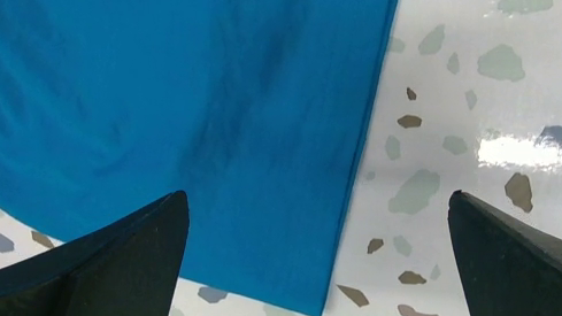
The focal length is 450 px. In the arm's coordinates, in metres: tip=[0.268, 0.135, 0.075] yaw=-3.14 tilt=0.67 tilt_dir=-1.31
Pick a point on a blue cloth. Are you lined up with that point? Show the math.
Blue cloth: pixel (163, 30)
Going straight down, the gripper lands at: (346, 156)
Gap right in the image ~ -0.086 m
Gap up in the image ~ 0.058 m
Image right, in the arm's axes = (cos(yaw), sin(yaw)) = (cos(-3.14), sin(-3.14)) = (-1.000, -0.002)
Image up, in the arm's axes = (-sin(yaw), cos(yaw)) = (0.002, -1.000)
Move = gap right * image right + gap up * image up = -0.086 * (-1.000, -0.002) + 0.058 * (0.002, -1.000) = (0.086, -0.058) m
New position = tip + move = (0.268, 0.135) + (0.086, -0.058) = (0.354, 0.077) m
Length of the move = sqrt(0.086**2 + (-0.058)**2) = 0.104 m
Lined up (within 0.02 m)? 0.104 >= 0.02, so no
